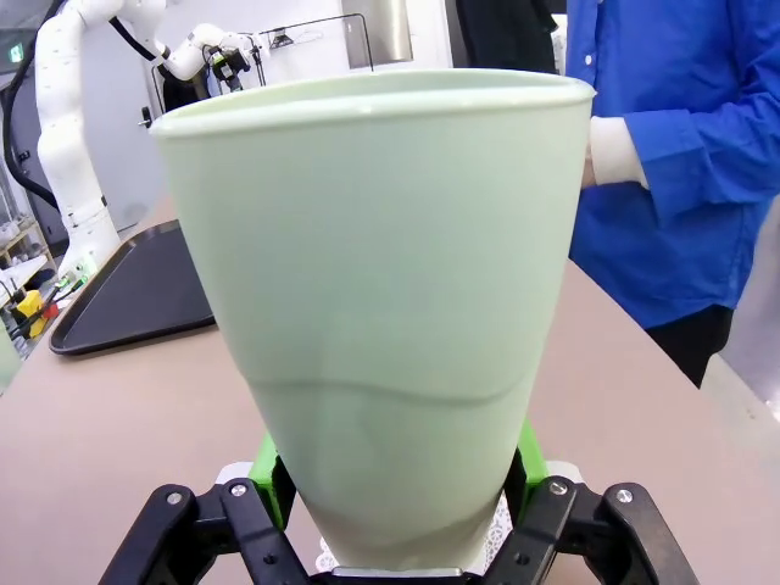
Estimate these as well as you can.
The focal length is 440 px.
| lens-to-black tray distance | 46.0 cm |
